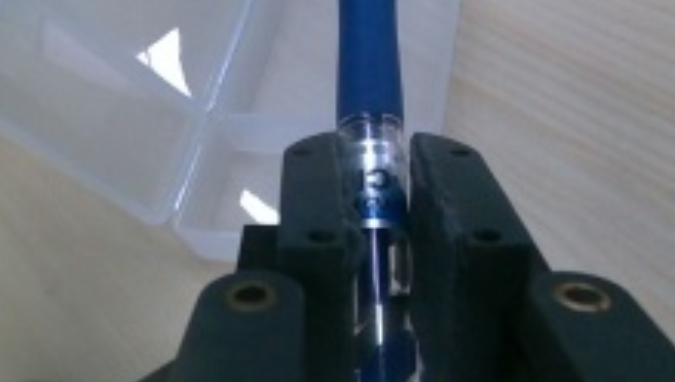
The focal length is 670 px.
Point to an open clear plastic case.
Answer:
(174, 13)

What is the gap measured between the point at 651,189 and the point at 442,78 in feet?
0.245

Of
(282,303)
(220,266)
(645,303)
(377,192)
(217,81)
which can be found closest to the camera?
(282,303)

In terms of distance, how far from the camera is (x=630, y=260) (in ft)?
0.603

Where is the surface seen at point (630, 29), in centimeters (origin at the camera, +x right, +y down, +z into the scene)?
(9.9, -5.5, 22.5)

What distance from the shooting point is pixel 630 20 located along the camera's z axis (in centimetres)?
22.7

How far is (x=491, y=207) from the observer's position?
82 millimetres

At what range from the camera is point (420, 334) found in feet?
0.295

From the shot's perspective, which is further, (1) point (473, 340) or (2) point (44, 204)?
(2) point (44, 204)

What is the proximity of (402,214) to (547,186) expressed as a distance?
11.5cm

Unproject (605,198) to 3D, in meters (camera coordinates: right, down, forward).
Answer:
(0.077, 0.002, 0.195)

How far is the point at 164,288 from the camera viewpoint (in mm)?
205

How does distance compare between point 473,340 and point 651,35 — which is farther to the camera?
point 651,35

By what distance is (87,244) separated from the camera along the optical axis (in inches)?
8.63

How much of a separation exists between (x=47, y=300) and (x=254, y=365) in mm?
172

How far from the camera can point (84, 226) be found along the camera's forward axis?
0.733 feet

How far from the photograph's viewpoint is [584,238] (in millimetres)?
190

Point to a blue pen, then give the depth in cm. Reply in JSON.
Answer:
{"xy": [368, 44], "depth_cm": 11.3}

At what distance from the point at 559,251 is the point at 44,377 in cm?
15.2
